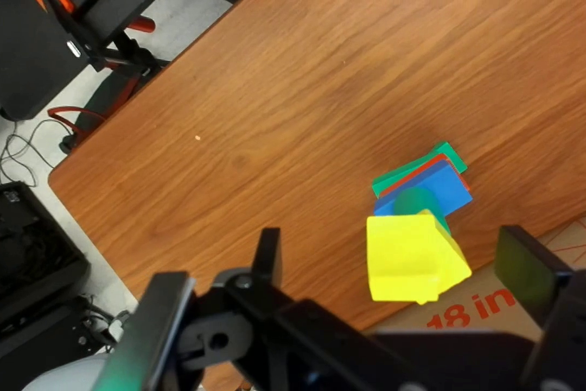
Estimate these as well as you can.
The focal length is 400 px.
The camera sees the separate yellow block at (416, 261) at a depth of 16.9 cm.
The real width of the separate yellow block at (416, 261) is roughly 4.1 cm.
